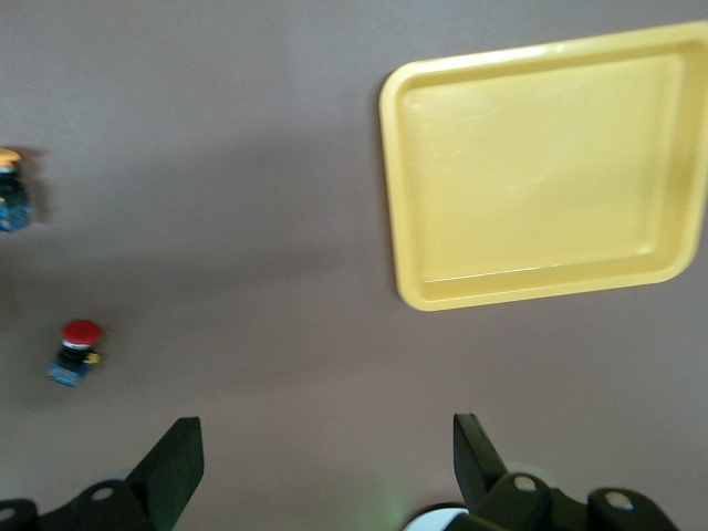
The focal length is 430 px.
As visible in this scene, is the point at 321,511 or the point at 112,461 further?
the point at 321,511

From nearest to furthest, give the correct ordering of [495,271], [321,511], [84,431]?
[495,271], [84,431], [321,511]

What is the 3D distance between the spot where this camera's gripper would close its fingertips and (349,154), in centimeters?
33.7

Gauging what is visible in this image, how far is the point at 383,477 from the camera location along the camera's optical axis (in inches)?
24.61

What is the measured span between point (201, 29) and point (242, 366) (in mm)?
381

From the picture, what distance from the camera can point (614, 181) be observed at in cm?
46.7

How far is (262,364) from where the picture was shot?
0.546 m

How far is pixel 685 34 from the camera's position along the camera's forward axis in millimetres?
394

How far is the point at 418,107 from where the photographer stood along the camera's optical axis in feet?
1.427

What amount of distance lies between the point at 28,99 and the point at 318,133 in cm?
28.9

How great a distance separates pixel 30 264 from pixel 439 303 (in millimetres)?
473

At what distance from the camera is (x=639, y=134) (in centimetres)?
44.9

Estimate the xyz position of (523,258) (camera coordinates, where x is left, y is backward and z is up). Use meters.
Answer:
(-0.196, -0.500, 0.011)

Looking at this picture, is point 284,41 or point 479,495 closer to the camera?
point 479,495

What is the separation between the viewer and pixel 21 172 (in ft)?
1.473

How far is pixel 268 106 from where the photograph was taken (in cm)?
43.0

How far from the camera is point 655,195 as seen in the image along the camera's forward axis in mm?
475

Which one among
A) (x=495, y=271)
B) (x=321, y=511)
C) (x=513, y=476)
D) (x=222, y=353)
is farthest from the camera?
(x=321, y=511)

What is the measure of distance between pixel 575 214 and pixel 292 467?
1.655ft

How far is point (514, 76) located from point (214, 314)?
0.424 metres

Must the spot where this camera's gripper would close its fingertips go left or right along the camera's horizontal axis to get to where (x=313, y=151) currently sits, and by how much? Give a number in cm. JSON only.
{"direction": "left", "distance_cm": 3.4}

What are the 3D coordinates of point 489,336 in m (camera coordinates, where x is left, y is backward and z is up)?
(-0.167, -0.537, -0.087)

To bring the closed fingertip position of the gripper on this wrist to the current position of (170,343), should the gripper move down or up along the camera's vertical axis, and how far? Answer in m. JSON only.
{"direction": "down", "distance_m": 0.035}

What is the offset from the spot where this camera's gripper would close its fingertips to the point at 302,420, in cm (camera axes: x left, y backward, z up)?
(6.3, -41.8, -14.9)

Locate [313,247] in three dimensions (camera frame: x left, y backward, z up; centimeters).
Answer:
(4.9, -48.8, 2.3)

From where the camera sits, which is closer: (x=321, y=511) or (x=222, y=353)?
(x=222, y=353)

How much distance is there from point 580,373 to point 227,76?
21.79 inches
